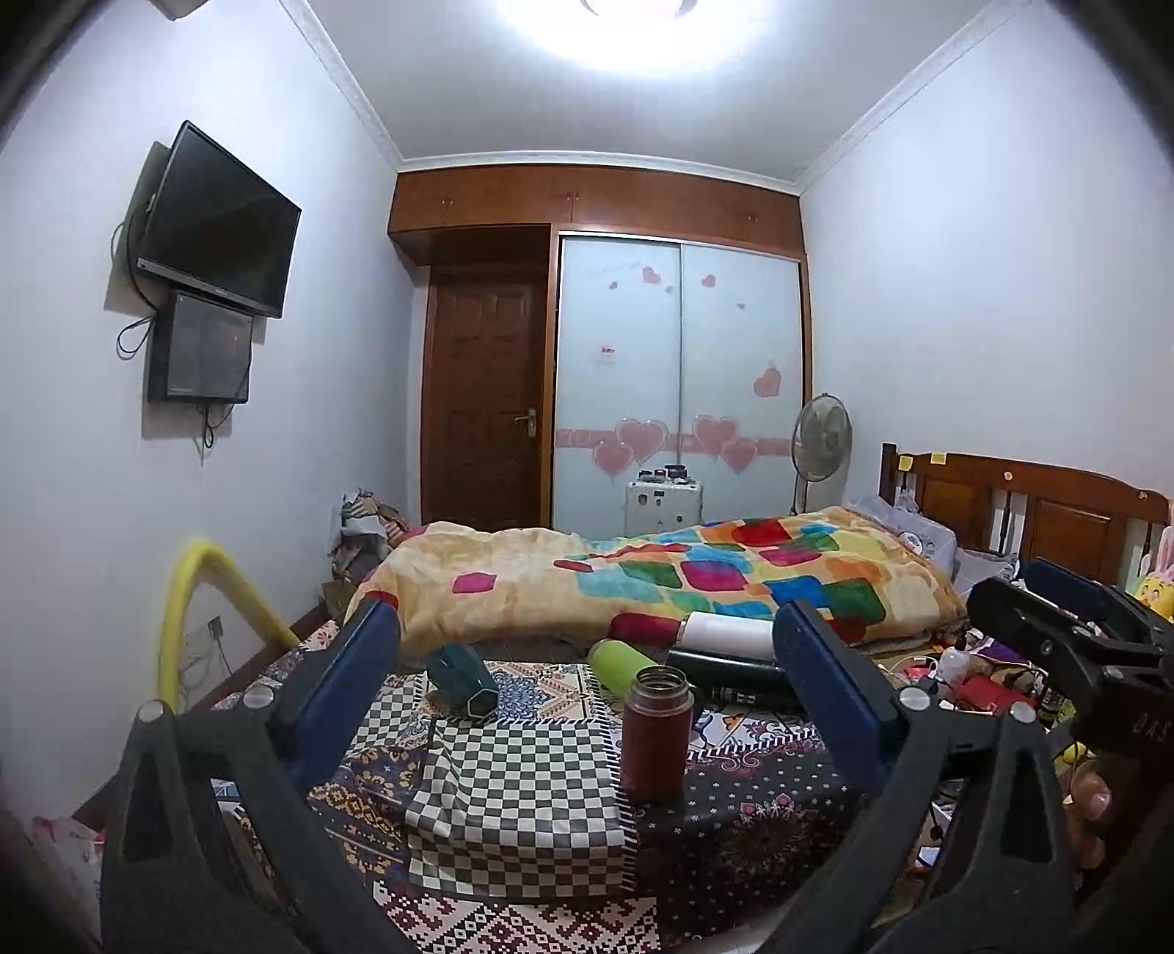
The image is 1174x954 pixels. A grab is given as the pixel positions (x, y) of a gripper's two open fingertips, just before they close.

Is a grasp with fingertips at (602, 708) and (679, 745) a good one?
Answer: No

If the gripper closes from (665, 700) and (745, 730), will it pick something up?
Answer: No

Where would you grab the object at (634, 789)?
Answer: [[612, 707], [704, 712]]

